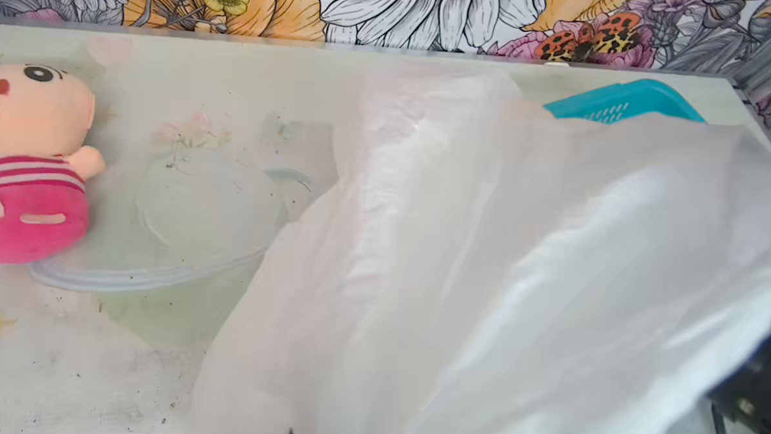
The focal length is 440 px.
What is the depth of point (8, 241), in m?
0.348
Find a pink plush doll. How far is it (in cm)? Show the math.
Location: (18, 110)
Endpoints: (12, 263), (19, 64)
Span in the image = √((19 - 12)² + (263 - 64)²) = 199 px
Actual span ≈ 16.5 cm
Distance from the camera = focal length · actual span / span in the image = 440 · 16.5 / 199 = 36.5 cm
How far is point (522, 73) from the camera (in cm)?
62.5
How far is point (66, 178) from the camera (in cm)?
38.4
